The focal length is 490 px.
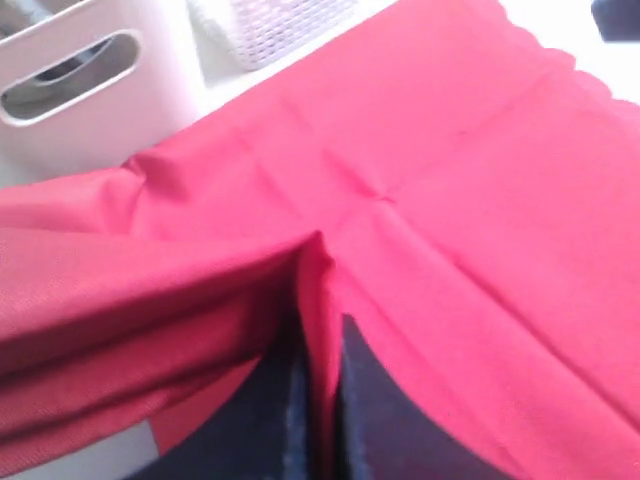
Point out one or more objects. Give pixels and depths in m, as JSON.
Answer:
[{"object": "red cloth", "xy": [460, 180], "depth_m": 0.342}]

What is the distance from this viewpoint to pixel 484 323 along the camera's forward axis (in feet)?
0.966

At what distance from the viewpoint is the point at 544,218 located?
1.065 feet

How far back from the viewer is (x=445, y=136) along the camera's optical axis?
36.0cm

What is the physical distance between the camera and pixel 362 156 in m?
0.356

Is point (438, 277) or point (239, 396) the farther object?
point (438, 277)

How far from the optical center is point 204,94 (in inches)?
15.29

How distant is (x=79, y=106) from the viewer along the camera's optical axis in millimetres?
290

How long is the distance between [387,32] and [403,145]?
95mm

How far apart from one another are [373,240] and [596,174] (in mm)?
159

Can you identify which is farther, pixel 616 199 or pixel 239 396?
pixel 616 199

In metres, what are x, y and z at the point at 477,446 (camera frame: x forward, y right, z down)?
(0.263, 0.084, 0.121)

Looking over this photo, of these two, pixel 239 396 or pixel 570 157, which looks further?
pixel 570 157

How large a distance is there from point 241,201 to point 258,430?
0.276 meters

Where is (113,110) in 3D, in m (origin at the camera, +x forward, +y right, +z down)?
(0.308, -0.127, -0.067)

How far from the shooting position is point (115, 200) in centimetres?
31.8

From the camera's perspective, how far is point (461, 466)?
6.1cm

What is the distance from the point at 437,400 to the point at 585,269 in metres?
0.125
